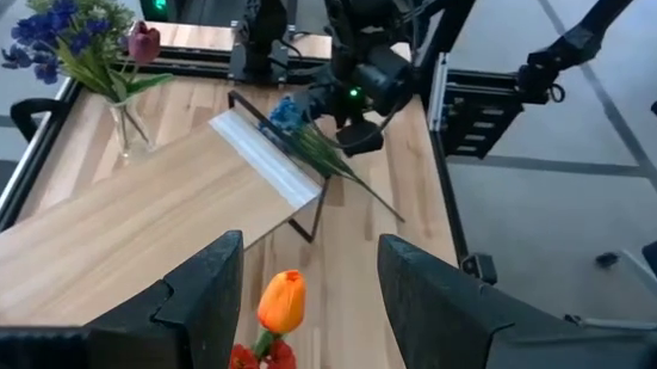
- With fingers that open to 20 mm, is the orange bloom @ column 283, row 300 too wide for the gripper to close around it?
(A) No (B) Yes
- B
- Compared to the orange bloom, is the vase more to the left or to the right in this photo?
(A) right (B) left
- B
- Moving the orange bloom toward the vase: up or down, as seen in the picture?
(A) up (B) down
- A
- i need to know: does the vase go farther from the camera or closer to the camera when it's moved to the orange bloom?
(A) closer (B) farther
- A
